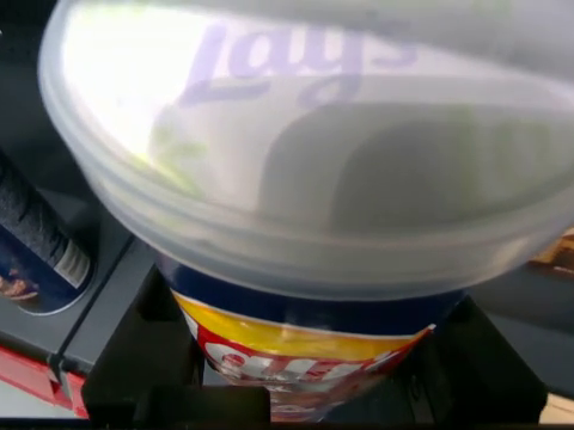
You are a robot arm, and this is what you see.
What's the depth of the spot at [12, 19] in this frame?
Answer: 418 mm
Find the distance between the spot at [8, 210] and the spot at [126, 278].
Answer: 118 mm
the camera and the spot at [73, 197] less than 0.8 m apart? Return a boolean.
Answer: True
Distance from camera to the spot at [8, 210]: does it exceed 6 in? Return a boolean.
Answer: True
